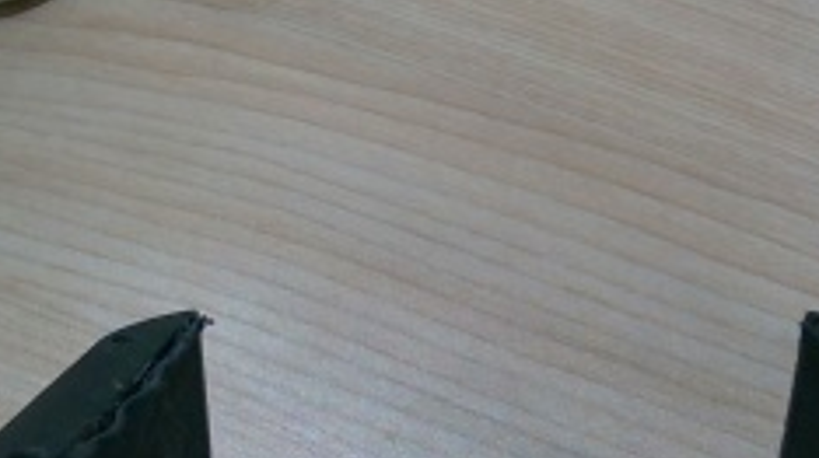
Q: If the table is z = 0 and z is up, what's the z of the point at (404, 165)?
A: about 0.0cm
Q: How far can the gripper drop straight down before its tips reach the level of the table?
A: about 3.0cm
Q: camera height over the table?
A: about 13.2cm
